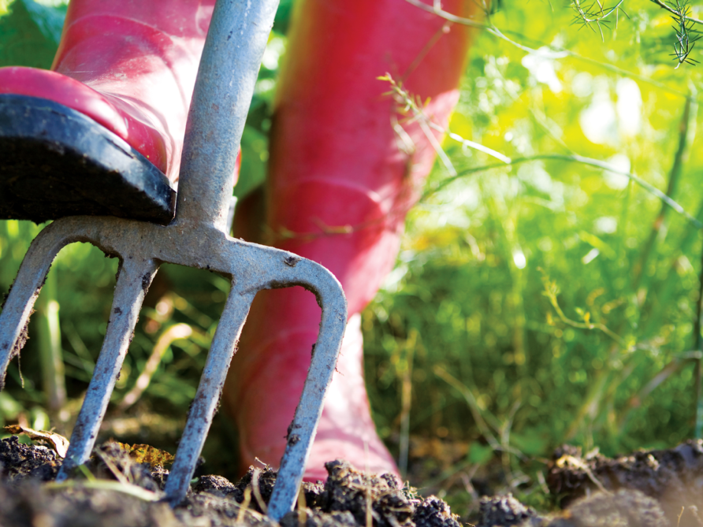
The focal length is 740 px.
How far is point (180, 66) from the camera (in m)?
0.53
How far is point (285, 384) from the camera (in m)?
0.62
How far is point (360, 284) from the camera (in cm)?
65.4
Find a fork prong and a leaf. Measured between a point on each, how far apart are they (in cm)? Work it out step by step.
Fork prong: at (310, 388), depth: about 42.5 cm
Leaf: at (42, 437), depth: about 46.5 cm
Gap in the image plane: about 17.1 cm
Depth gap = 46.5 - 42.5 = 4.0 cm
Total distance = sqrt(gap in the image plane^2 + depth gap^2) = sqrt(17.1^2 + 4.0^2) = 17.6 cm
